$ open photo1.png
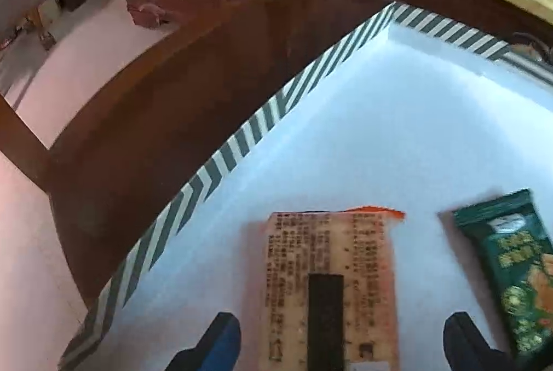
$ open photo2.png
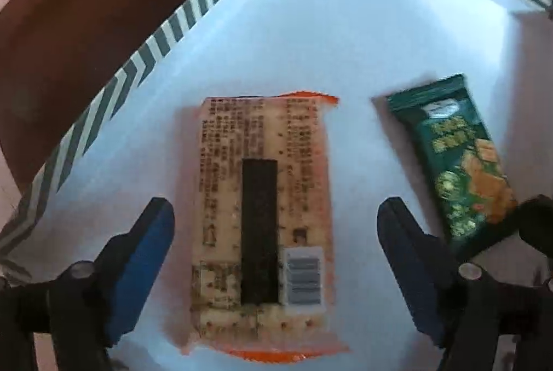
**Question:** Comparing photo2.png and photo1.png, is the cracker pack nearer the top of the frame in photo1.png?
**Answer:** No

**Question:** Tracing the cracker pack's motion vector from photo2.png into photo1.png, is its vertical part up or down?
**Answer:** Down

